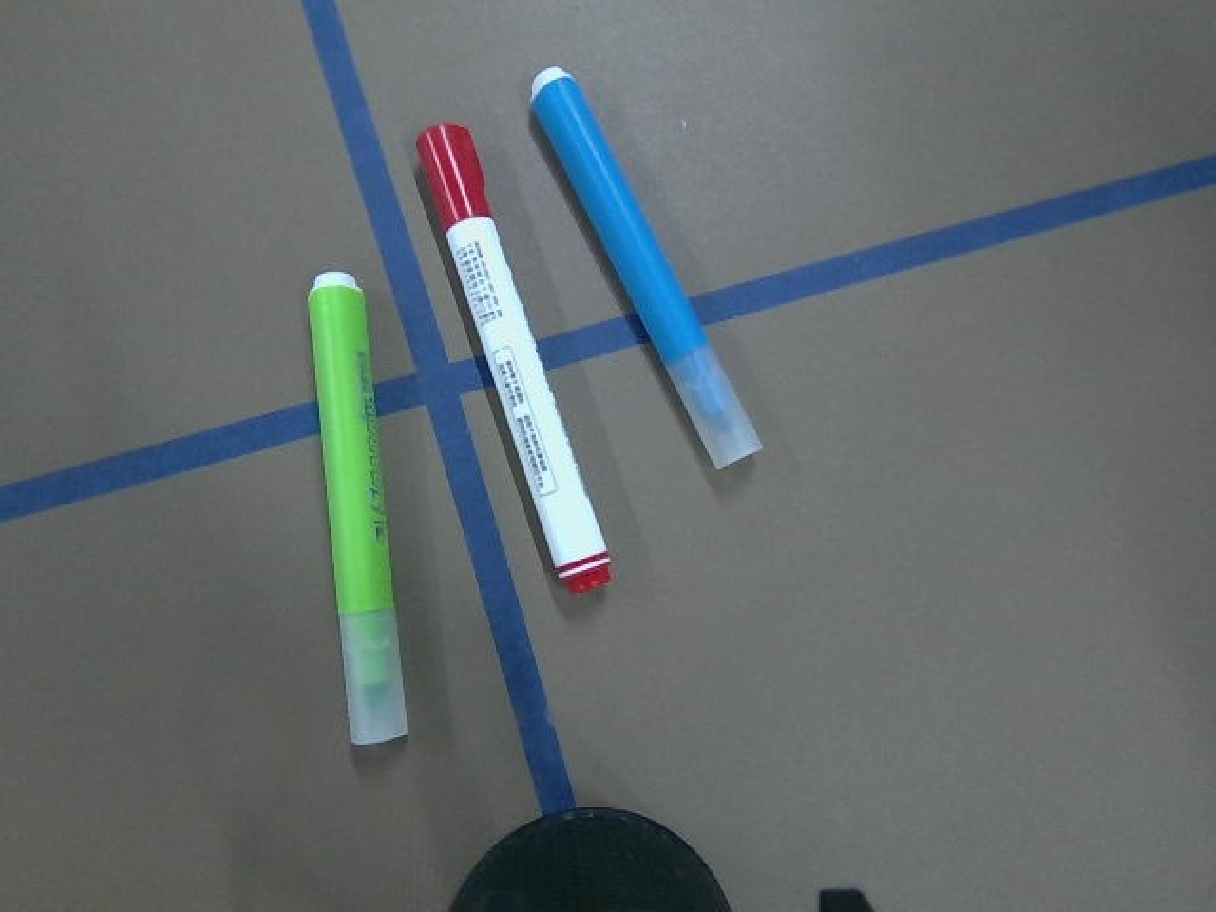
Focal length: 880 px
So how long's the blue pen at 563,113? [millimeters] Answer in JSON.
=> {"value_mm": 132}
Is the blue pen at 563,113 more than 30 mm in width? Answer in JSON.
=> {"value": false}
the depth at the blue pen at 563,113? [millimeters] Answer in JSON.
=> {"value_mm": 266}
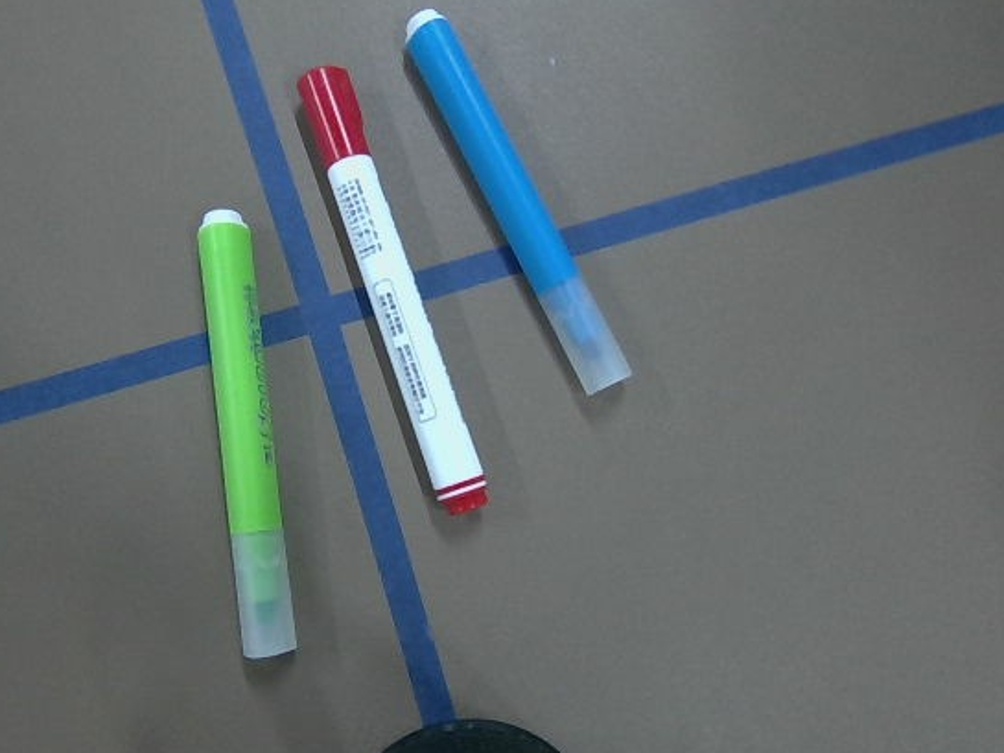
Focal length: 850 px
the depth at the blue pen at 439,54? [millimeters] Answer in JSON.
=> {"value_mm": 268}
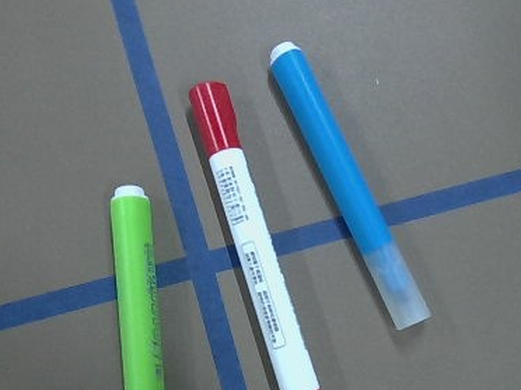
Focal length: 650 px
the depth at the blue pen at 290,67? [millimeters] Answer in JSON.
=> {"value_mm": 277}
